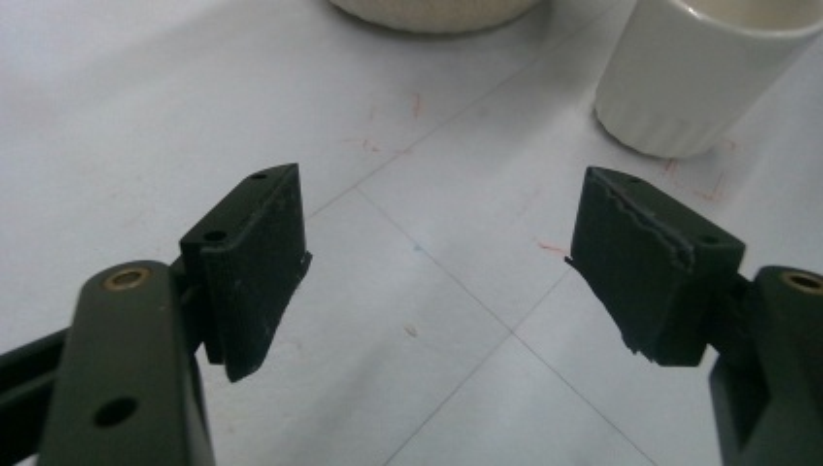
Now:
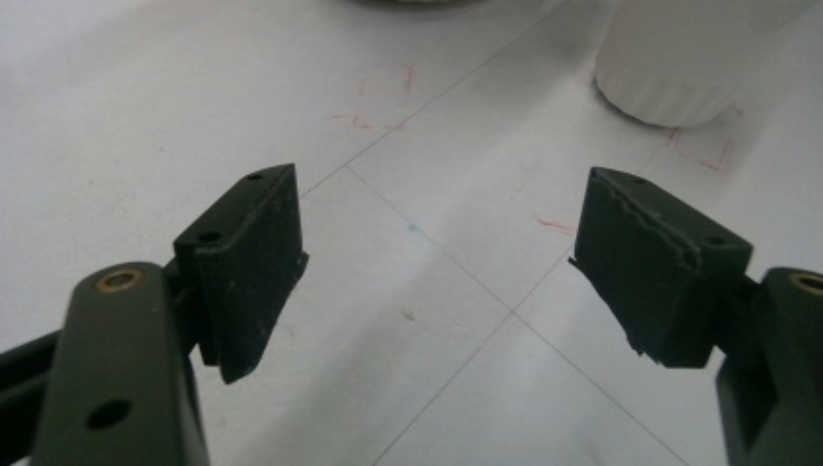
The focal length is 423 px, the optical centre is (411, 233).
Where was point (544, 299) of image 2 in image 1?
[542, 320]
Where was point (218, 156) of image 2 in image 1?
[234, 174]
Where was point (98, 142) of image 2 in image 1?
[121, 158]
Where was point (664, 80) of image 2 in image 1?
[660, 114]
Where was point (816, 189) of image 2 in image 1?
[806, 220]
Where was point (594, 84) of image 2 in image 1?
[594, 115]
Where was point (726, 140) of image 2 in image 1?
[720, 171]
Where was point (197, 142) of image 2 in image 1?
[214, 161]
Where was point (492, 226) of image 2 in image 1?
[493, 248]
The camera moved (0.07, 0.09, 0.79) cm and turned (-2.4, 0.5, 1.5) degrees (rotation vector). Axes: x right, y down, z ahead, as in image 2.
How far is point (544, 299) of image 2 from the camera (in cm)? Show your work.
Match in image 1: (542, 320)
Lens distortion: small
Without the rotation = (542, 320) rotated by (2.4, -0.5, -1.5) degrees = (539, 298)
Parallax in x = 539 - 544 = -5 px, too small to triangulate
Depth by eye: about 15.5 cm
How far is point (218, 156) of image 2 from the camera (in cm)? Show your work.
Match in image 1: (234, 174)
Lens distortion: small
Without the rotation = (234, 174) rotated by (2.4, -0.5, -1.5) degrees = (227, 160)
Parallax in x = 227 - 218 = 9 px, too small to triangulate
Depth by eye: about 18.4 cm
